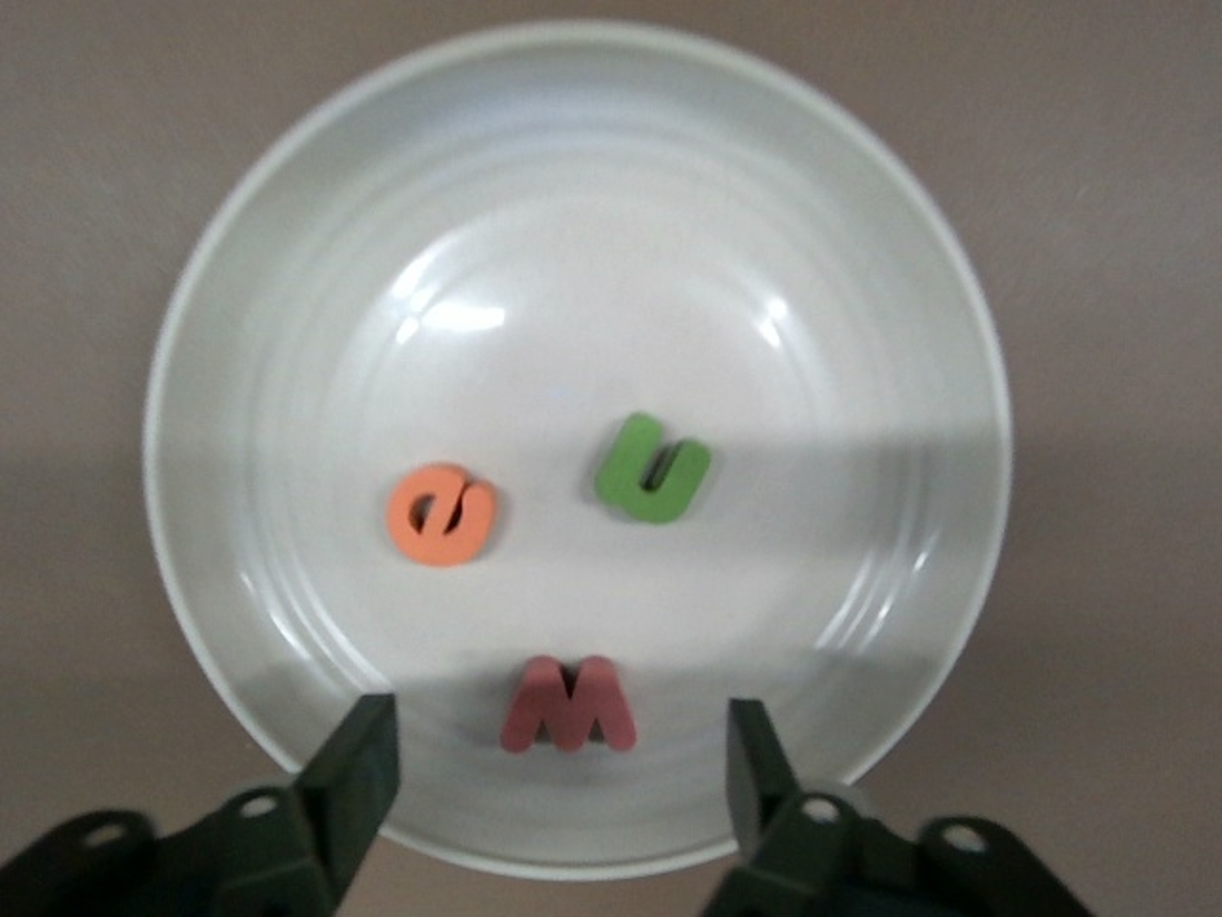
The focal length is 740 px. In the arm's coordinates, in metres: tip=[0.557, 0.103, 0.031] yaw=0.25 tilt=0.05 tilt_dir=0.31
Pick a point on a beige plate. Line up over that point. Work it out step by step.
Beige plate: at (573, 249)
Going straight down, the gripper lands at: (567, 678)
Offset right in the image ≈ 0.004 m
Offset up in the image ≈ 0.109 m
Image right, in the arm's axes = (cos(yaw), sin(yaw)) = (cos(0.25), sin(0.25)) = (0.969, 0.247)
Image up, in the arm's axes = (-sin(yaw), cos(yaw)) = (-0.247, 0.969)
Move = offset right · image right + offset up · image up = 0.004 · (0.969, 0.247) + 0.109 · (-0.247, 0.969) = (-0.023, 0.107) m
Goal = tip + move = (0.557, 0.103) + (-0.023, 0.107) = (0.534, 0.210) m
Distance to move = √((-0.023)² + 0.107²) = 0.109 m
Already lined up (within 0.02 m)? 0.109 ≥ 0.02, so no
